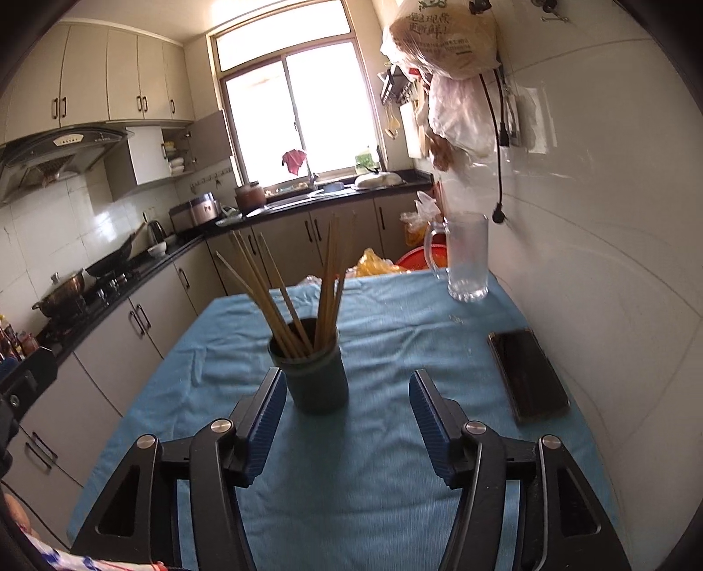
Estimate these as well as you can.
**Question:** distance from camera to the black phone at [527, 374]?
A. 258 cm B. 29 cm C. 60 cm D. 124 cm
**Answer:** B.

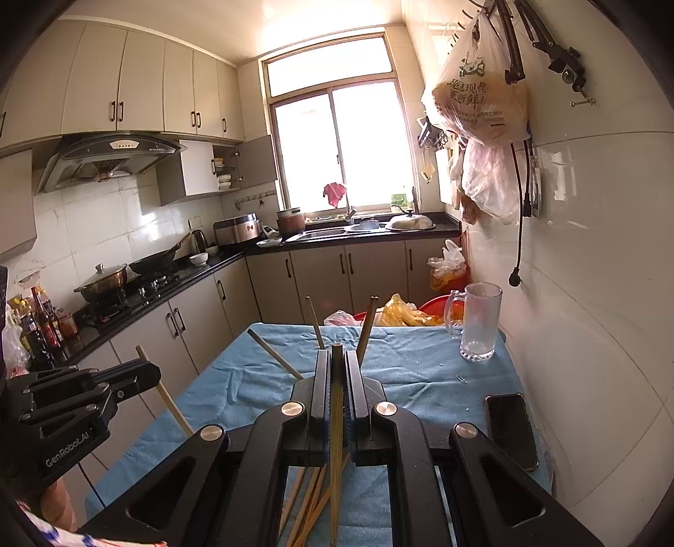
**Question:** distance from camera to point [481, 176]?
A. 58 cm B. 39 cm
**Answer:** A.

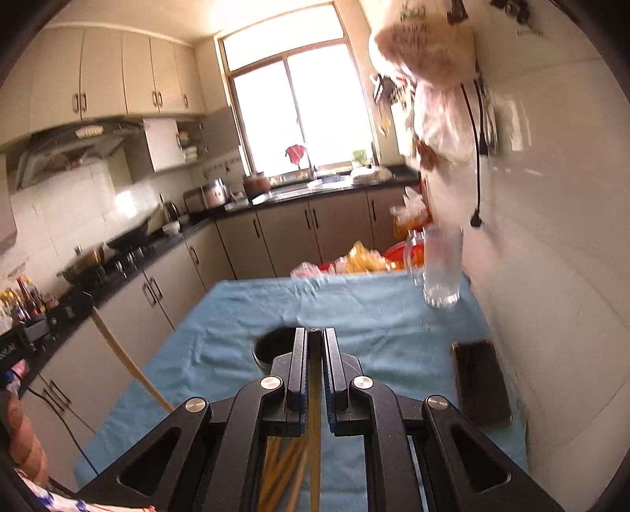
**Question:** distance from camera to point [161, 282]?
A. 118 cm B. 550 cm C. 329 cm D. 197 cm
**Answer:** A.

